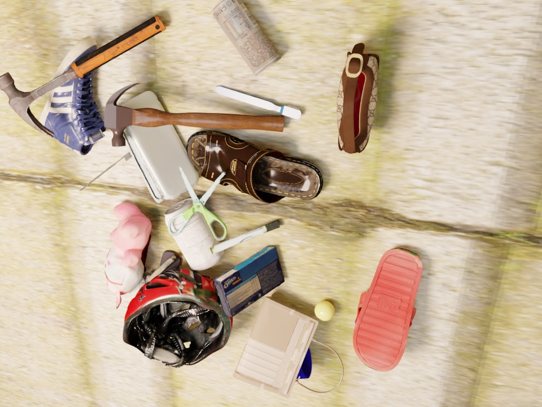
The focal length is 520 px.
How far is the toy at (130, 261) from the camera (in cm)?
113.2
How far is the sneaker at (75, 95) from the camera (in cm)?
101.9
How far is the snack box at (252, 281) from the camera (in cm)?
102.6
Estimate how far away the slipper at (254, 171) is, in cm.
96.1
